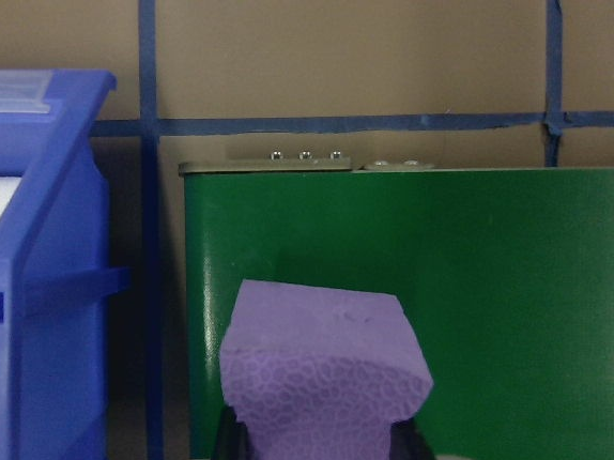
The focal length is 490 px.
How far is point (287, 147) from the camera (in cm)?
29.0
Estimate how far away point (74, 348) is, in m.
0.227
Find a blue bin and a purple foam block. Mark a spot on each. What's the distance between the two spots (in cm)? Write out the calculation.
Blue bin: at (44, 277), depth ≈ 19.6 cm
Purple foam block: at (325, 368), depth ≈ 13.6 cm
Offset across the image ≈ 10.8 cm
Depth offset = 19.6 − 13.6 = 6.0 cm
Straight-line distance = √(offset across the image² + depth offset²) = √(10.8² + 6.0²) = 12.4 cm
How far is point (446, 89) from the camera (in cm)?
28.9
